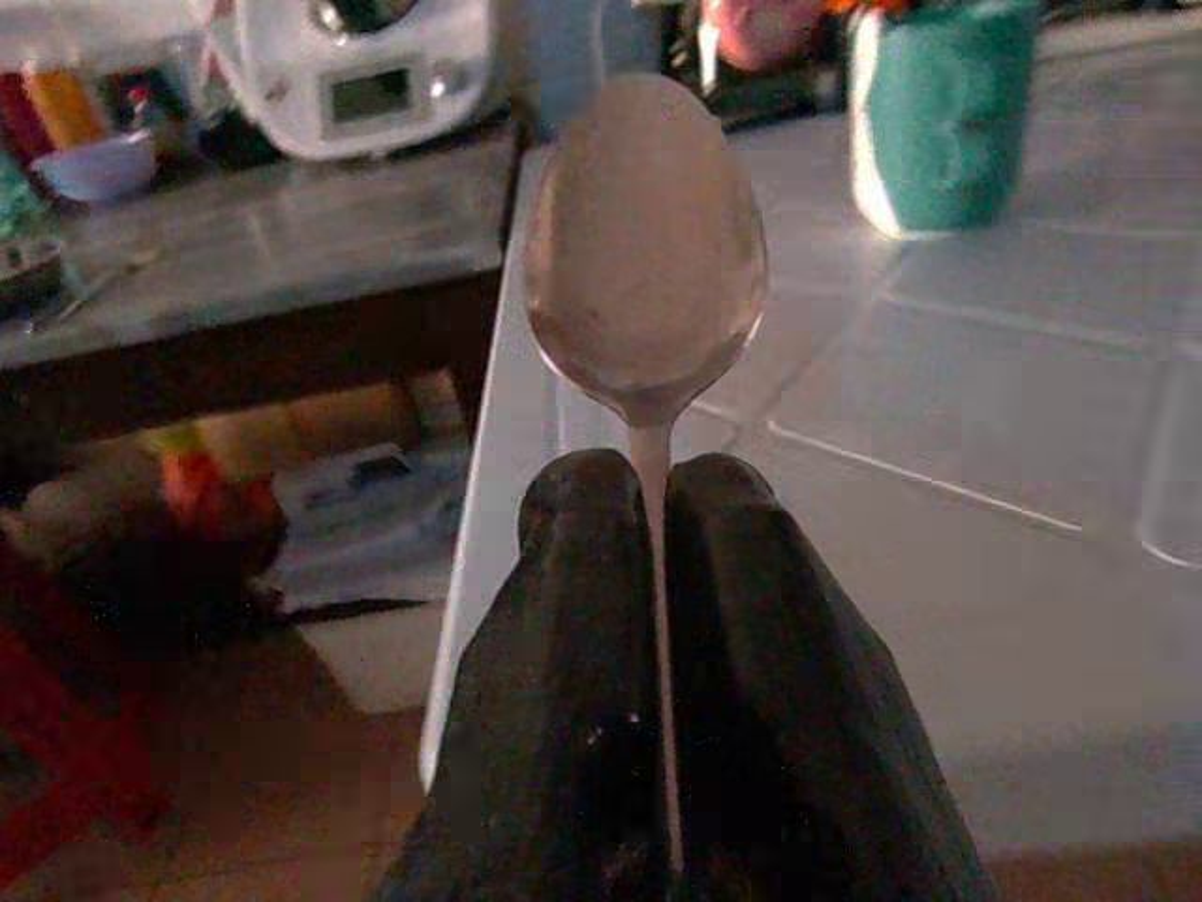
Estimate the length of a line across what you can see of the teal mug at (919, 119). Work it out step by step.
Physical size ~ 7.3 cm
Edge pixels: (851, 119), (1024, 119)
Size in pixels = 1024 - 851 = 173 px
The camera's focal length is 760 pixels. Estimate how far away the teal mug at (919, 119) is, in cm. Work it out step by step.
Depth = focal length * physical size / size in pixels = 760 * 7.3 / 173 = 32.1 cm
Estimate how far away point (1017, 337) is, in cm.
26.2
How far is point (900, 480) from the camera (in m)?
0.208
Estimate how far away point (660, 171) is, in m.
0.120
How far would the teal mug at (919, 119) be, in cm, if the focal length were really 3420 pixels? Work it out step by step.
Depth = focal length * physical size / size in pixels = 3420 * 7.3 / 173 = 144.3 cm
